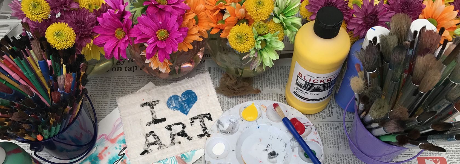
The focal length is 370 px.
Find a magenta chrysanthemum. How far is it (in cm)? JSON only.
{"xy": [160, 33], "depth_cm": 57.2}
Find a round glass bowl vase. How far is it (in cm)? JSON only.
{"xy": [176, 60], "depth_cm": 67.8}
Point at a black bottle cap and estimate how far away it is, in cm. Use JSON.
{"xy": [328, 22], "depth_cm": 51.3}
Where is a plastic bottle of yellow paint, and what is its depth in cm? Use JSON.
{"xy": [317, 61], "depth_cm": 56.1}
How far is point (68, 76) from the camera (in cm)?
52.9
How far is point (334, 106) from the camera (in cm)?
71.4
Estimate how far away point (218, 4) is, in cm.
58.3
